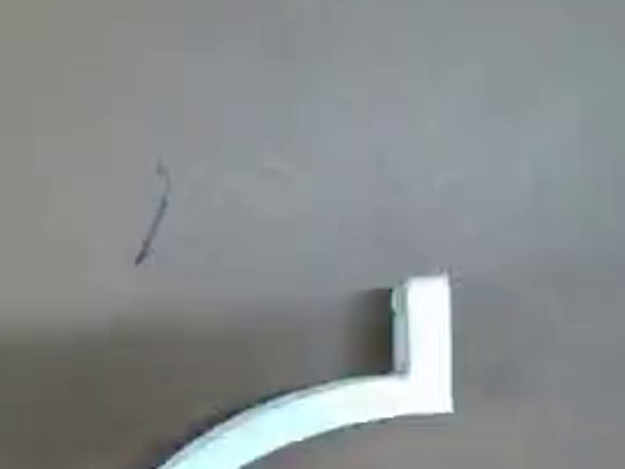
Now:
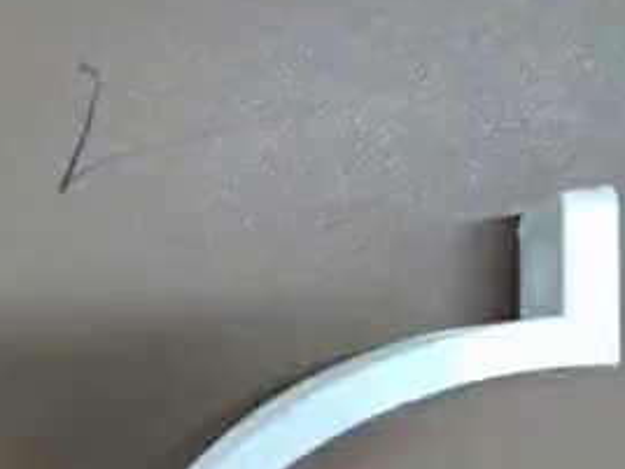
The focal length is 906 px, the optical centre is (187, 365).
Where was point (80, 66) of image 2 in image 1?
[158, 169]
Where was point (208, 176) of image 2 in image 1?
[251, 258]
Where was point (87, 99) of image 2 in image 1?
[161, 195]
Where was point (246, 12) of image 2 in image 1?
[287, 134]
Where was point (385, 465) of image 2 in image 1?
out of view
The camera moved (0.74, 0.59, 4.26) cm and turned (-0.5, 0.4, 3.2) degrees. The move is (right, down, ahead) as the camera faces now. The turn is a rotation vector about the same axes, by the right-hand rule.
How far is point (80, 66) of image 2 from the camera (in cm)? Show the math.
Same point in image 1: (158, 169)
Lens distortion: small
Corrected for the turn = (158, 169) rotated by (0.5, -0.4, -3.2) degrees = (140, 163)
Parallax in y = 163 - 66 = 97 px
Pixels from centre = 163 - 365 = -202 px
Depth = (focal length * move down - pixels from centre * move ahead) / parallax = (906 * 0.59 - (-202) * 4.26) / 97 = (534.54 - (-860.52)) / 97 = 1395.06 / 97 = 14.4 cm
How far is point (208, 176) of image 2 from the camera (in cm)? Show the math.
Same point in image 1: (251, 258)
Lens distortion: small
Corrected for the turn = (251, 258) rotated by (0.5, -0.4, -3.2) degrees = (238, 247)
Parallax in y = 247 - 176 = 71 px
Pixels from centre = 247 - 365 = -118 px
Depth = (focal length * move down - pixels from centre * move ahead) / parallax = (906 * 0.59 - (-118) * 4.26) / 71 = (534.54 - (-502.68)) / 71 = 1037.22 / 71 = 14.6 cm
